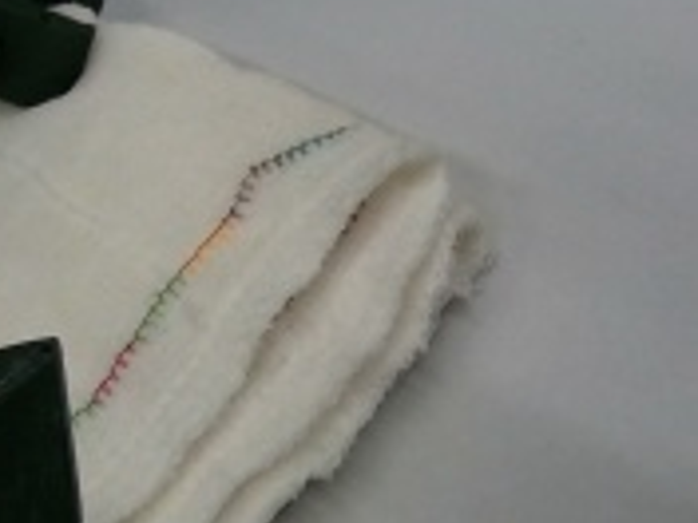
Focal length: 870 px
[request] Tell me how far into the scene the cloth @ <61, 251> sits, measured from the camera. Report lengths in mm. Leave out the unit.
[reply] 171
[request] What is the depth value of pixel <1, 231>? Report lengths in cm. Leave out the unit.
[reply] 17.9
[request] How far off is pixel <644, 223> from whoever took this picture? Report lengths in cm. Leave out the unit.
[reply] 15.8
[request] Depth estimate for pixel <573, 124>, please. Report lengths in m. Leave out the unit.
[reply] 0.176
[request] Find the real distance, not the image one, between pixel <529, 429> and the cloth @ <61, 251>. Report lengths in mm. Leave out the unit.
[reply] 95
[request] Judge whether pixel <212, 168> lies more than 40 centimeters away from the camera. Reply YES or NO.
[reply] NO.
